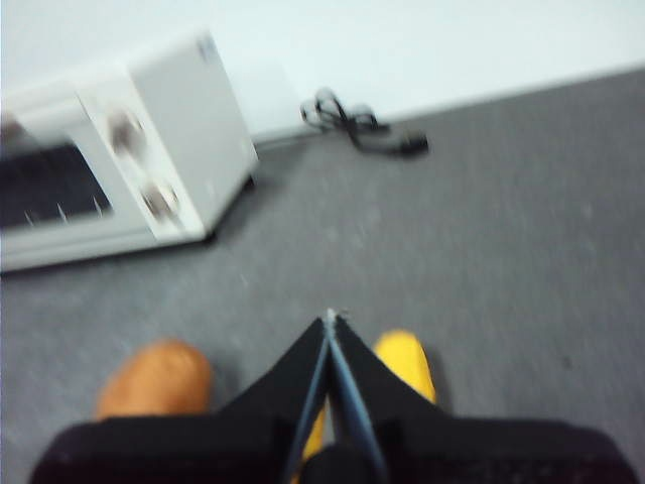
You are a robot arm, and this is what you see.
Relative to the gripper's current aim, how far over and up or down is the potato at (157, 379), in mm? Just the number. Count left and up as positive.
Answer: [+109, -115]
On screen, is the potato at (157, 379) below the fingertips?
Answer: yes
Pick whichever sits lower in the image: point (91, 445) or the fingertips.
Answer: point (91, 445)
